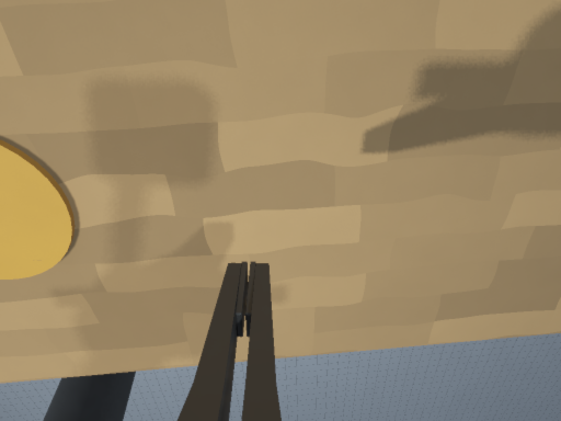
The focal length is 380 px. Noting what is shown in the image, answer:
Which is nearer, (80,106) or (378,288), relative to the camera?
(80,106)

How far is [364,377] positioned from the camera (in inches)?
65.51

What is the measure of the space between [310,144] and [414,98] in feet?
0.176

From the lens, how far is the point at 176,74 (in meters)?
0.165

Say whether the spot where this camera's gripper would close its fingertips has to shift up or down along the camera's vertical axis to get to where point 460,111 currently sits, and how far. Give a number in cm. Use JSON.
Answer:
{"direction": "up", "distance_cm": 7.1}

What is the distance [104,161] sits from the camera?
18.6 centimetres

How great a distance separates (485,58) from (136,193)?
0.181 metres

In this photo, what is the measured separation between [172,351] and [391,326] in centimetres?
16.0

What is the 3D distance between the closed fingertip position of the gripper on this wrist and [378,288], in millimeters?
141

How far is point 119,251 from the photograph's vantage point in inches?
8.57

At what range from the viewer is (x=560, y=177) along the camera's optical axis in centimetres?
21.1

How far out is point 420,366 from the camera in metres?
1.648

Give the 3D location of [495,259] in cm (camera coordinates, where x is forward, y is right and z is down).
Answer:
(24.4, 13.9, 3.2)

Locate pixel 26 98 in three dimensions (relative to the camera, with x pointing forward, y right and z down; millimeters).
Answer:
(166, -112, -50)

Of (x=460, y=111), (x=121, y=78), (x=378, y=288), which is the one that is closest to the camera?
(x=121, y=78)

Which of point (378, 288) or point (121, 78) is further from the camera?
point (378, 288)

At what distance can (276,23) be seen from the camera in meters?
0.157

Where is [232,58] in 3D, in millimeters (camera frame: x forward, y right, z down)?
(163, -21, -66)

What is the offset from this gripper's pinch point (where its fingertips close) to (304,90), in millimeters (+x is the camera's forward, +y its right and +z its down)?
(37, 22, -78)

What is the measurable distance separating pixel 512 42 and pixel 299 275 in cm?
16.4

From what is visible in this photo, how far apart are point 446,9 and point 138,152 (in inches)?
6.01

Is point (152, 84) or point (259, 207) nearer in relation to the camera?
point (152, 84)

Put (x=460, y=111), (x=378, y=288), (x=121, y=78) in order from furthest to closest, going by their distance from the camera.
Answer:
(x=378, y=288)
(x=460, y=111)
(x=121, y=78)

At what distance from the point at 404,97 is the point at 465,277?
13.9 cm

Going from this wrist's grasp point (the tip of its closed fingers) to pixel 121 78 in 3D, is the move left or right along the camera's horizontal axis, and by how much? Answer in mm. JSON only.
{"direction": "left", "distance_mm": 58}

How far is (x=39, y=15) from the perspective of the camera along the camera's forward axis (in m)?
0.149

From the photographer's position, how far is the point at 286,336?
0.272 metres
